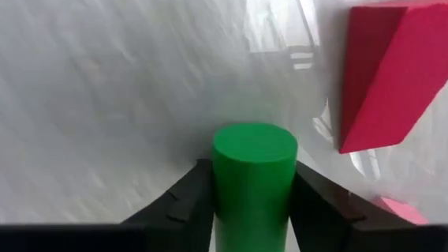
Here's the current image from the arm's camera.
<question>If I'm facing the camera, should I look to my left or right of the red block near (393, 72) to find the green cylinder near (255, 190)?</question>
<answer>right</answer>
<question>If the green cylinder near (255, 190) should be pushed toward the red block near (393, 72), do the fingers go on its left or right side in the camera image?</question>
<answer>left</answer>
